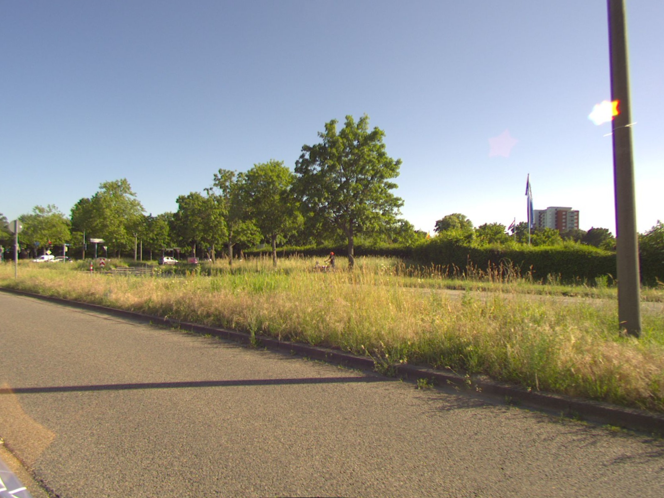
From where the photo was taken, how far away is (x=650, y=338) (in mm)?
5132

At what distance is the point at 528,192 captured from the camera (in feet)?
112

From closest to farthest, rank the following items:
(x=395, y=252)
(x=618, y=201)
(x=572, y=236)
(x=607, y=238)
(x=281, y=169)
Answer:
(x=618, y=201) < (x=572, y=236) < (x=281, y=169) < (x=395, y=252) < (x=607, y=238)

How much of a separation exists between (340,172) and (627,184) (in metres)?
27.2

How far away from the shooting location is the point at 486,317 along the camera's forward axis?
6.44 meters

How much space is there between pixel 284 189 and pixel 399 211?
1023 cm

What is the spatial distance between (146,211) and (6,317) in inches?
2465

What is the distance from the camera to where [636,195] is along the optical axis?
567cm

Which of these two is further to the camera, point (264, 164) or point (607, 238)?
point (607, 238)

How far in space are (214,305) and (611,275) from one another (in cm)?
2285

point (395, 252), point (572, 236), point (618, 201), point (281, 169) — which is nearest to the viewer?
point (618, 201)

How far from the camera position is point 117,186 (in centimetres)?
6527

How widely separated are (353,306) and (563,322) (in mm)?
3084

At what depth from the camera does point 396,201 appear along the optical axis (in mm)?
35559

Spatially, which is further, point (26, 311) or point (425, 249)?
point (425, 249)

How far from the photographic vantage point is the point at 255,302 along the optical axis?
797 cm

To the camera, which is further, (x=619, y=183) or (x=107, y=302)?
(x=107, y=302)

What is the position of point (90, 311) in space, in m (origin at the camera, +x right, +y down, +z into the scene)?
(-6.35, 1.60, 10.59)

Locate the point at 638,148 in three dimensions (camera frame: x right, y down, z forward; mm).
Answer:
(4040, -1289, 5675)

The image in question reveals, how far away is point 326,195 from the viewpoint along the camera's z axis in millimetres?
30268

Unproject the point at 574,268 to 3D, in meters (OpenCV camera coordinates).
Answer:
(13.73, 1.07, 24.24)

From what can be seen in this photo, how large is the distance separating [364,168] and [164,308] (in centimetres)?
2367

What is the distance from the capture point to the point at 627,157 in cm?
568
